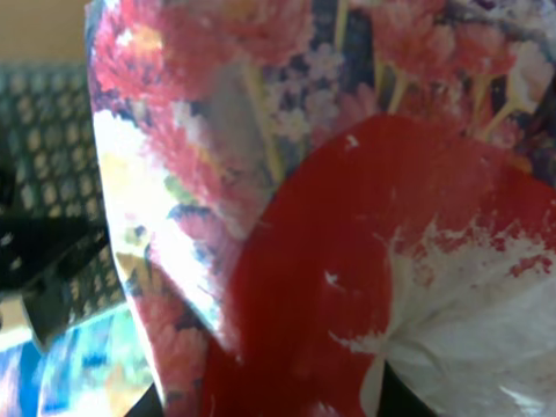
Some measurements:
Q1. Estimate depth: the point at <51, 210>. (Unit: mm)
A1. 452 millimetres

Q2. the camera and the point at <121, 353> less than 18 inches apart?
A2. no

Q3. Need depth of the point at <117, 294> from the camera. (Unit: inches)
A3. 21.8 inches

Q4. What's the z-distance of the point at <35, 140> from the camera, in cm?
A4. 44.7 centimetres

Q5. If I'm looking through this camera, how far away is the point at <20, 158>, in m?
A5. 0.438 metres

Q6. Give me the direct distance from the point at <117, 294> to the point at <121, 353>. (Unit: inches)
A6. 22.9 inches

